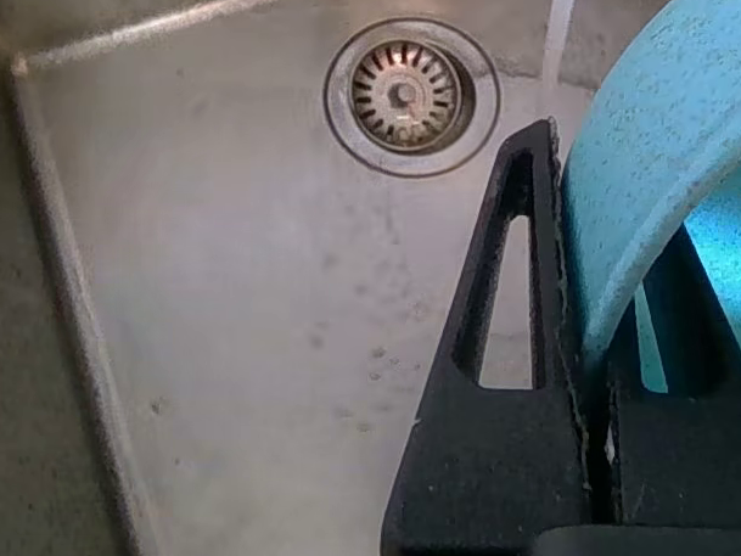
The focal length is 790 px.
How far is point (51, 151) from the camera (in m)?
0.502
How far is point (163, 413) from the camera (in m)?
0.457
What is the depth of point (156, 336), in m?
0.471
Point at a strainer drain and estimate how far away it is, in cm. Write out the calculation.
Pixel: (411, 95)
Opposite edges: (325, 97), (498, 97)
Apparent span = 498 - 325 = 173 px
Real span ≈ 11.6 cm
Depth = focal length · real span / apparent span = 790 · 11.6 / 173 = 53.0 cm
